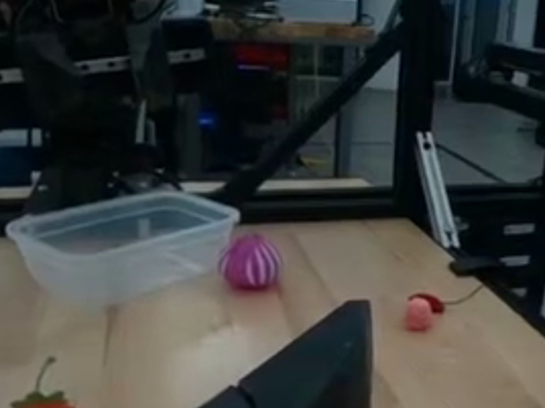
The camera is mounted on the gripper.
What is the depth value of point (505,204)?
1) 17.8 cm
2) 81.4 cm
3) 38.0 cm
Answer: 2
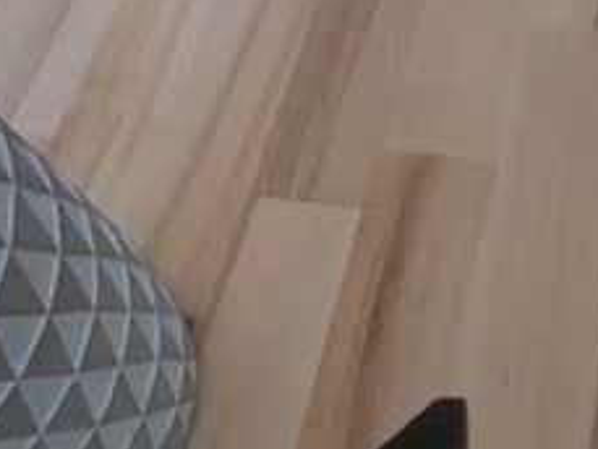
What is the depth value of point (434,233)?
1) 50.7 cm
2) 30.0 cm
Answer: 2
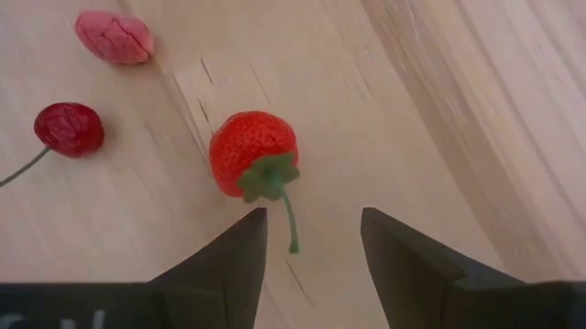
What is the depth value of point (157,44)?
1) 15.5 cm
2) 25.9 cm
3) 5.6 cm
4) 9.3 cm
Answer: 1
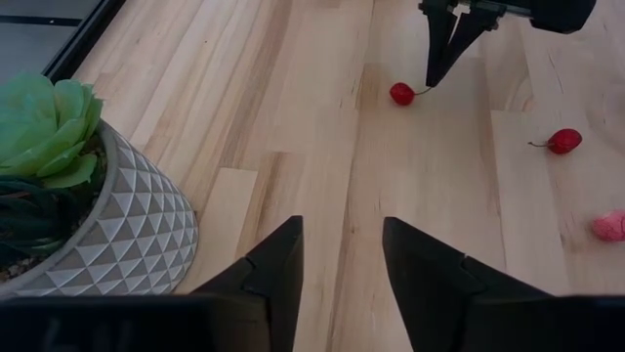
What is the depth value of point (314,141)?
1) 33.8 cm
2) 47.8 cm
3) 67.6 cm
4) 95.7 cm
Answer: 1
